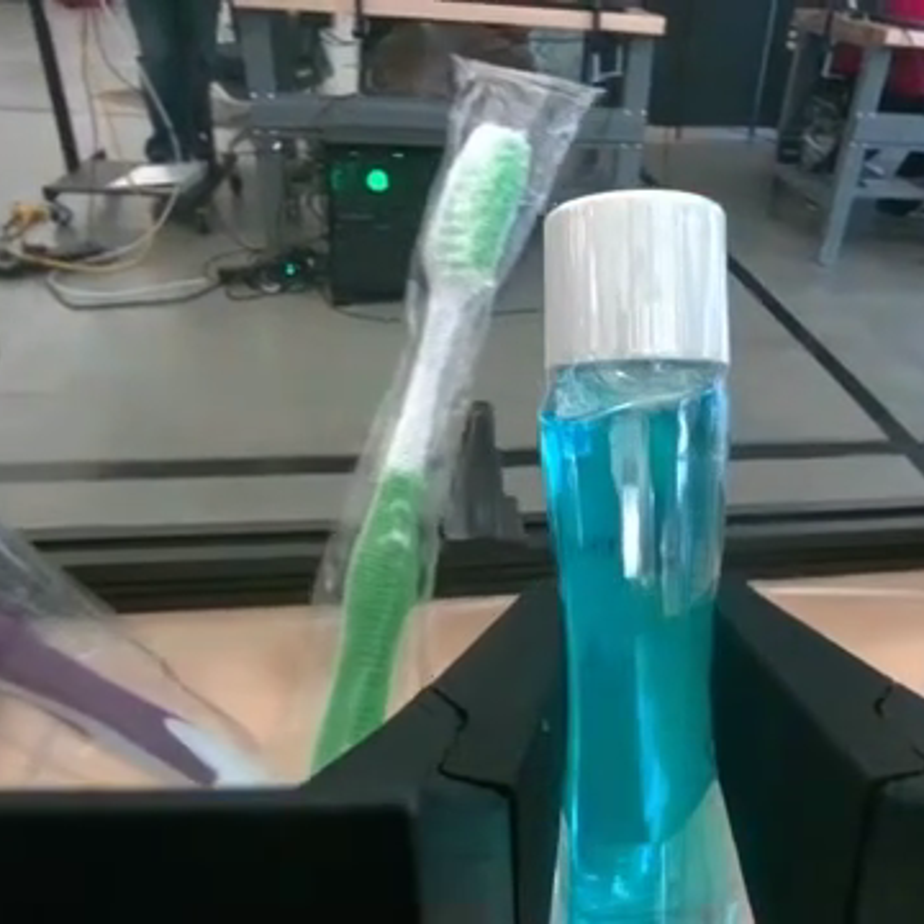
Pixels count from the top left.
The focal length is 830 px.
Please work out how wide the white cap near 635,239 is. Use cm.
2.1 centimetres.

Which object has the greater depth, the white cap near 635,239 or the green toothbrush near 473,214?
The green toothbrush.

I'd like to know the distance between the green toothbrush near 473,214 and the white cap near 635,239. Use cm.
6.1 centimetres.

